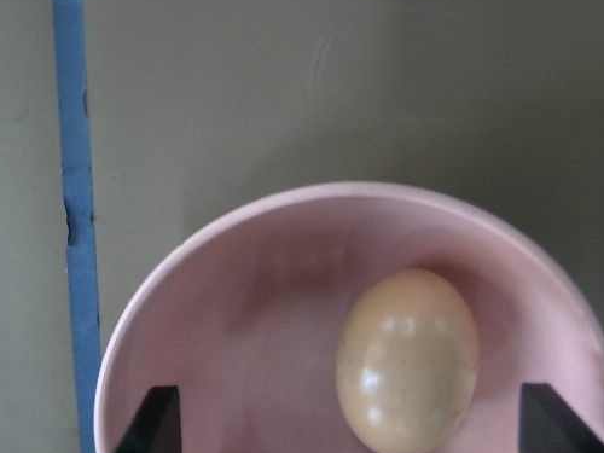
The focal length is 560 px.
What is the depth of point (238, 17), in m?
0.178
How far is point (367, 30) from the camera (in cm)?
17.8
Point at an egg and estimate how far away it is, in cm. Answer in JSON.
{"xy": [408, 349], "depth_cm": 16.0}
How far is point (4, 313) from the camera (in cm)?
19.7
